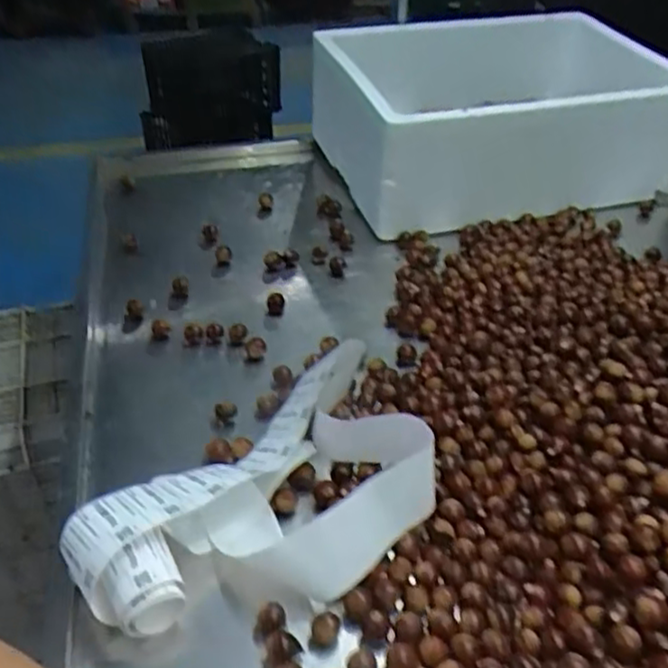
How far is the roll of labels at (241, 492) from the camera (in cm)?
59.4
